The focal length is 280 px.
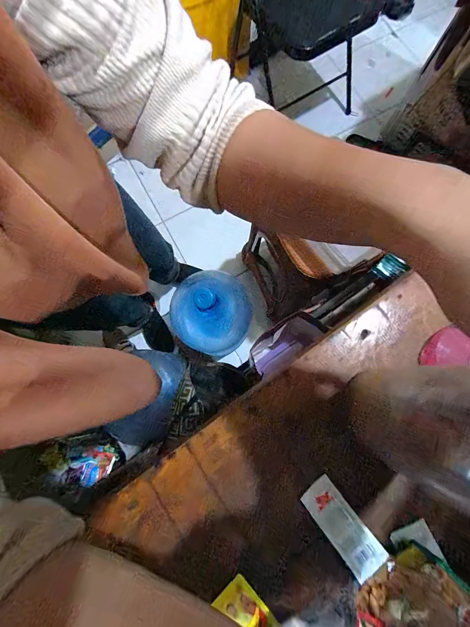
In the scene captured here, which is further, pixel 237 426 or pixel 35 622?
pixel 237 426

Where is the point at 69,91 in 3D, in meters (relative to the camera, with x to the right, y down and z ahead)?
(-0.103, -0.139, 0.173)

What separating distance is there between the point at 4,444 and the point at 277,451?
0.232 m

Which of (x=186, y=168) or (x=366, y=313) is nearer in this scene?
(x=186, y=168)

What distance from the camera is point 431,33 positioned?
1.429 meters

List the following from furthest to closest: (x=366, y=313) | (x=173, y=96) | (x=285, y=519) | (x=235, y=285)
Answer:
(x=235, y=285) → (x=366, y=313) → (x=285, y=519) → (x=173, y=96)

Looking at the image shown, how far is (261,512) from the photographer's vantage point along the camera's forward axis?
0.266m

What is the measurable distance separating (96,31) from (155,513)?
0.363 m

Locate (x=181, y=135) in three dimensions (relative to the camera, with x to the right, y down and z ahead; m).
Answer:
(-0.039, -0.130, 0.201)

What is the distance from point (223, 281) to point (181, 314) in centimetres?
19.9

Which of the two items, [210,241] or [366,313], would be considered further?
[210,241]

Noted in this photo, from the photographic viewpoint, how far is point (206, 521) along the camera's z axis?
10.37 inches

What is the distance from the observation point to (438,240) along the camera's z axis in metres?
0.101

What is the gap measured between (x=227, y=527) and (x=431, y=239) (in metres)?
0.292

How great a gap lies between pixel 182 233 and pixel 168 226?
73 mm

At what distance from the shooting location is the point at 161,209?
4.349 feet

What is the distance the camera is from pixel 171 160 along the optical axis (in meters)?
0.223

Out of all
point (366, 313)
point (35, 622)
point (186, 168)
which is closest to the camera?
point (35, 622)

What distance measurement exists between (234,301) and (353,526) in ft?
2.594

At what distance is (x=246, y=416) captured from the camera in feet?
0.954

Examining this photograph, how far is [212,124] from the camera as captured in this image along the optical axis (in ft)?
0.691

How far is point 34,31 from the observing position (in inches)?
5.51

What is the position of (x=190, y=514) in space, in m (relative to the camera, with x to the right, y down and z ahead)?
(-0.042, 0.193, 0.266)
